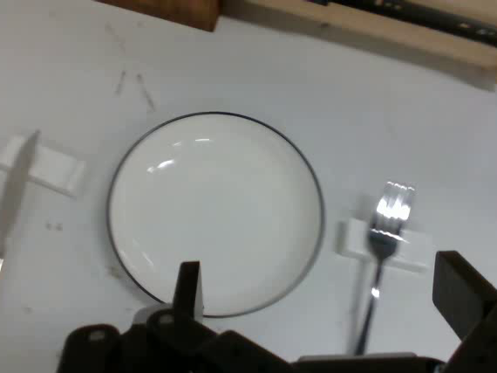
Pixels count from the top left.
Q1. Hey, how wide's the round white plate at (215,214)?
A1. 18.4 centimeters

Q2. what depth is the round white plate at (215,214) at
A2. 46.8 centimeters

